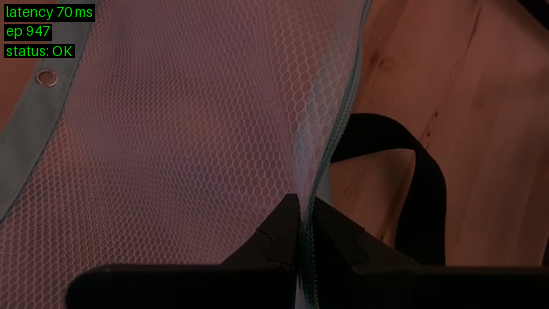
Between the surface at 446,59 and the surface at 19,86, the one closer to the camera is the surface at 19,86.
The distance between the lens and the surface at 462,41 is 13.4 in.
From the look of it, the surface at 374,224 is 10.9 in from the camera.
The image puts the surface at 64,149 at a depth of 7.8 in.
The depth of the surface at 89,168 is 7.8 in.
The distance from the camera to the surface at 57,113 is 8.0 in.
